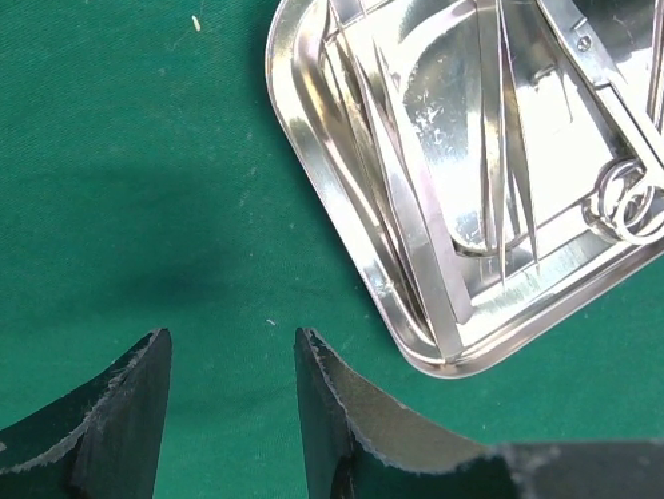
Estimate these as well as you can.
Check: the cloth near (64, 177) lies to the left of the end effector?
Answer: Yes.
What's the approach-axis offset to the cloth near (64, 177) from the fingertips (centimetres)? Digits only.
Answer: 4.0
